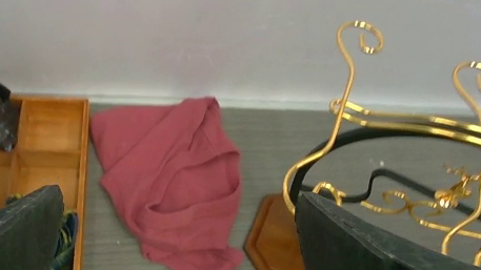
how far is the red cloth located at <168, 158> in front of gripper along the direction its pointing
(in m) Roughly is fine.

Close to 0.27 m.

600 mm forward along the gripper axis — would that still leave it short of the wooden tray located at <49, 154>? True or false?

false

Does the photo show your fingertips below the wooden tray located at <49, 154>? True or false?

True.

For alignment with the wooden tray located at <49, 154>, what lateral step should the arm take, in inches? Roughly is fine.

About 7 in to the left.

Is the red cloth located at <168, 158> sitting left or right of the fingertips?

Easy: left.

